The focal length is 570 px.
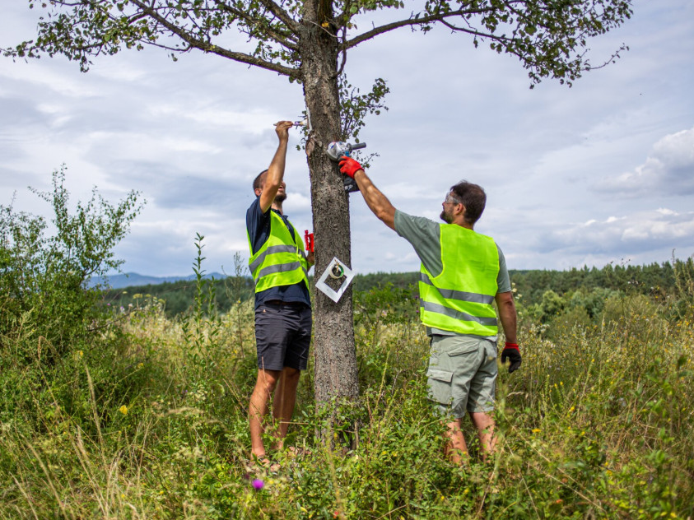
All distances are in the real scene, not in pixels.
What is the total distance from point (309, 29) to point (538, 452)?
3.32 metres

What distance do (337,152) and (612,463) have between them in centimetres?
267

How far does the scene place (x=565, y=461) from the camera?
2953 millimetres

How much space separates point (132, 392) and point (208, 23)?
3.47 metres

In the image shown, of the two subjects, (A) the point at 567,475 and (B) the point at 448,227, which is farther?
(B) the point at 448,227

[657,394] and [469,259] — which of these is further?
[657,394]

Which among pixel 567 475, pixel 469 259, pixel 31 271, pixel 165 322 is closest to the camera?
pixel 567 475

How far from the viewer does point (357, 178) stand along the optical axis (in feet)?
13.4

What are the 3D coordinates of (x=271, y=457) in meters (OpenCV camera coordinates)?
(-0.42, 1.09, 3.13)

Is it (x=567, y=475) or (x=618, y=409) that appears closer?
(x=567, y=475)

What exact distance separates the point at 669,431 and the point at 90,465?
3.68 metres

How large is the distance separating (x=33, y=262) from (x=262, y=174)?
2907 millimetres

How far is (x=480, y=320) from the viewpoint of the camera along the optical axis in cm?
385

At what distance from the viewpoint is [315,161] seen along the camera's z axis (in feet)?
14.1

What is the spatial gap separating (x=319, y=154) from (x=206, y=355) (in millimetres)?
1819

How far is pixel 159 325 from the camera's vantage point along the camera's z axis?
848cm

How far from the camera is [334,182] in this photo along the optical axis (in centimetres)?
423

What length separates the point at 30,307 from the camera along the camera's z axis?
5.61m

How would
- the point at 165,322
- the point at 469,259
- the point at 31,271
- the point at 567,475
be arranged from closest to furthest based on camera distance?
the point at 567,475
the point at 469,259
the point at 31,271
the point at 165,322

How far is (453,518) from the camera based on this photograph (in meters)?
2.80

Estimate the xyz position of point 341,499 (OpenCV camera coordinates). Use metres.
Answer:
(-0.03, 1.16, 2.77)

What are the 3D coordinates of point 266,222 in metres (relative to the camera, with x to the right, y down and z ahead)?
(-0.62, -0.29, 4.42)

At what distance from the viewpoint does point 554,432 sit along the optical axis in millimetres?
3466
